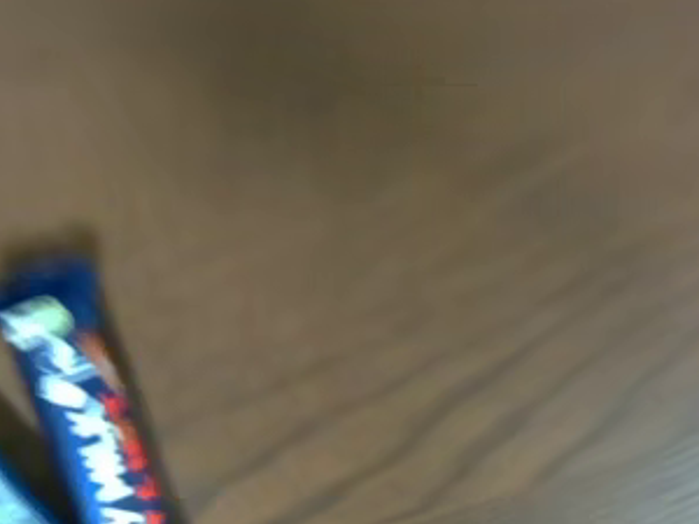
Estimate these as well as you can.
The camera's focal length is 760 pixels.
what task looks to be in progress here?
Unclear, possibly picking up packaged items

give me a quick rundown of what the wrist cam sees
A brown wood-grain surface fills most of the view. At the lower left there's a dark blue wrapped item with white and red lettering, partly cut off by the frame. A bit of another blue object shows in the bottom-left corner.

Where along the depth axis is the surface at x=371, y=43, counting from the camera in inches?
around 12.4 inches

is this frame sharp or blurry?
It's quite blurry, so the lettering is hard to read.

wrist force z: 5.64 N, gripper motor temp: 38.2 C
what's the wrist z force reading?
The wrist z force reads 5.64 N.

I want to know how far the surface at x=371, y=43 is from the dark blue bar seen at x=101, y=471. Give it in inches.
around 7.7 inches

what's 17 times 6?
17 times 6 is 102.

